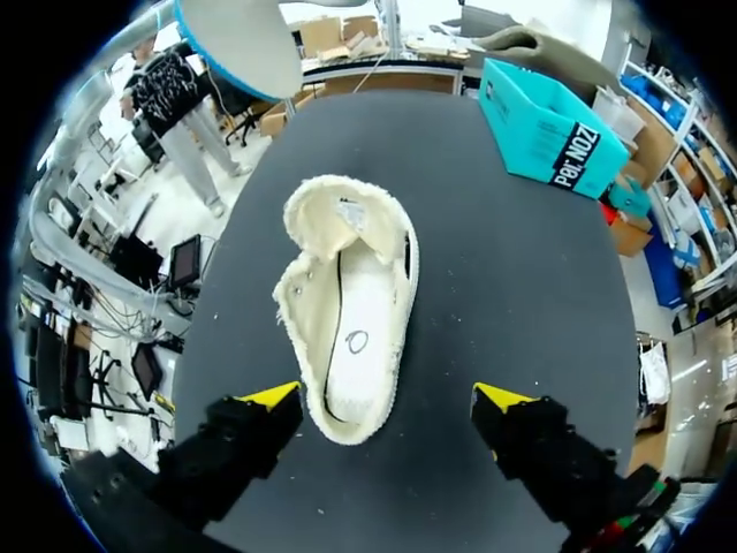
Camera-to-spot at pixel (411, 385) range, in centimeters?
23.1 cm.
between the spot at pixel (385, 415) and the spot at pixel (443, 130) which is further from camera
The spot at pixel (443, 130).
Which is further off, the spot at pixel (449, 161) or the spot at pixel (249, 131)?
The spot at pixel (249, 131).
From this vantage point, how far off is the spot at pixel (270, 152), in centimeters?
40.8 cm.
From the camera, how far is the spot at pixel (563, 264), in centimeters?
27.2 cm.
